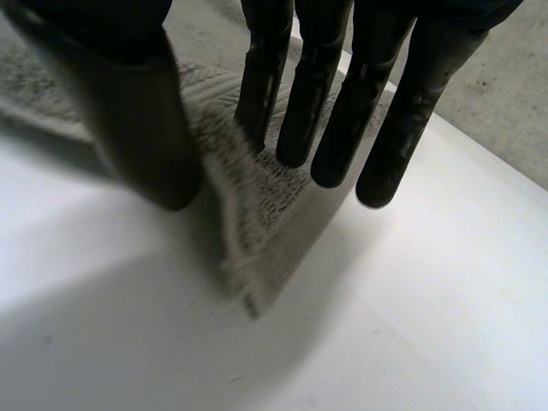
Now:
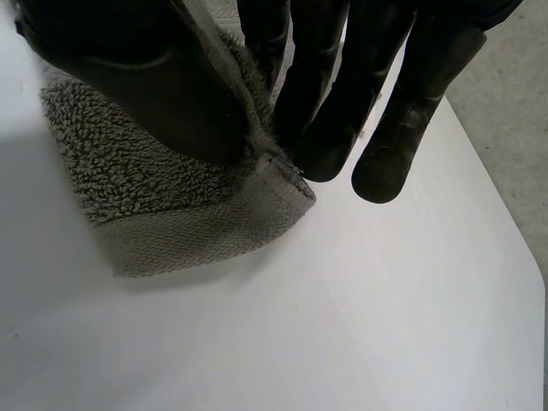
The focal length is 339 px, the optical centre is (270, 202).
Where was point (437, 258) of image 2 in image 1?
out of view
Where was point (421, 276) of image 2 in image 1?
out of view
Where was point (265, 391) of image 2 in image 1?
out of view
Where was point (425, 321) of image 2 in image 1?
out of view
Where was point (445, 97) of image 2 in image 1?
[485, 149]
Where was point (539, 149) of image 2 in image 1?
out of view
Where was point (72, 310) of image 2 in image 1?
out of view
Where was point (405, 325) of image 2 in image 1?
out of view
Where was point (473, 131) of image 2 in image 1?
[535, 173]
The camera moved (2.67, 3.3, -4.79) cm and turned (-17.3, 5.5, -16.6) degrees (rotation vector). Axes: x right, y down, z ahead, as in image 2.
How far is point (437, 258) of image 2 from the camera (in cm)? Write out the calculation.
In image 1: out of view, so can't triangulate
Depth by eye ≈ 30.1 cm
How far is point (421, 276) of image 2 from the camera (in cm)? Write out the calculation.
In image 1: out of view, so can't triangulate
Depth by eye ≈ 26.6 cm
